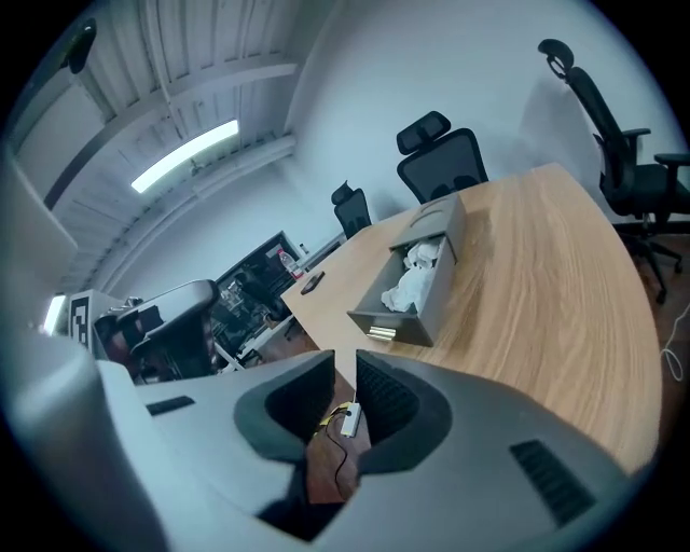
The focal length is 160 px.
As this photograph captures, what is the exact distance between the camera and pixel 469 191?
19.69 inches

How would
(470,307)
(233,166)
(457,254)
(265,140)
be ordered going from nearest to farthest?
1. (470,307)
2. (457,254)
3. (233,166)
4. (265,140)

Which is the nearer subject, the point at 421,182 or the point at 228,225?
the point at 421,182

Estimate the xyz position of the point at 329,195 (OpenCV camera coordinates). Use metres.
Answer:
(-0.265, -1.286, 2.528)

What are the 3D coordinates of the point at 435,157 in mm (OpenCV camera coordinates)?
(541, -699, 788)

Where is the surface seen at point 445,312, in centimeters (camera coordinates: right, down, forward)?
(12.9, 5.0, 18.8)

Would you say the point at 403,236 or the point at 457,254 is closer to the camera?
the point at 457,254

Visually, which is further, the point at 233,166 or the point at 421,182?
the point at 233,166

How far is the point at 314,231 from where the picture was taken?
2981 mm

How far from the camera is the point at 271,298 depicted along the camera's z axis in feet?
6.607

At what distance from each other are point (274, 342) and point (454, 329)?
8.969ft

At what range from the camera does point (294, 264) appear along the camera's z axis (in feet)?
2.911

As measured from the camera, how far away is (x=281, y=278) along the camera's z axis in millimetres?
2851

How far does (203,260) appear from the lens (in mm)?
2179

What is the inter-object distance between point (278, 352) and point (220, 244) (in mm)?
1969

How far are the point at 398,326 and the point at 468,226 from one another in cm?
31.0

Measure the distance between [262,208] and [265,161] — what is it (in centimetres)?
79.8

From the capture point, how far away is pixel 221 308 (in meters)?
2.407

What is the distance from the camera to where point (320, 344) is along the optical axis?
11.67 inches

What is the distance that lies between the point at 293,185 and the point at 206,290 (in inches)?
125.93

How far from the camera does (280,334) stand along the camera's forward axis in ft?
8.110

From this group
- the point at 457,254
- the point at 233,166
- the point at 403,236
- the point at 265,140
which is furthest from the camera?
the point at 265,140

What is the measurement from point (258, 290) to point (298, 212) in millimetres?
1627
